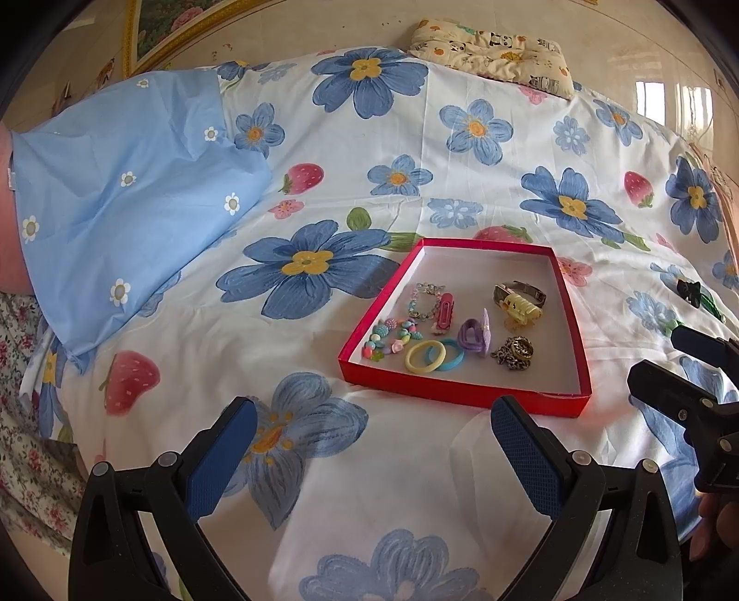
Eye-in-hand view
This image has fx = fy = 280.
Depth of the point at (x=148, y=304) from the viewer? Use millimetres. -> Roughly 365 millimetres
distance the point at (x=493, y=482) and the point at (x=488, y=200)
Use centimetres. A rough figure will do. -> Roughly 57 centimetres
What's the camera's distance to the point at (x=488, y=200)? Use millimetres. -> Roughly 553 millimetres
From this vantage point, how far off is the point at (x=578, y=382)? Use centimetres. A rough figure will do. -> Roughly 19 centimetres
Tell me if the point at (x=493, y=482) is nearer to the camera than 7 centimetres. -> No
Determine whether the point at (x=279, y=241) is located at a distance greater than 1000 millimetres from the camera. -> No
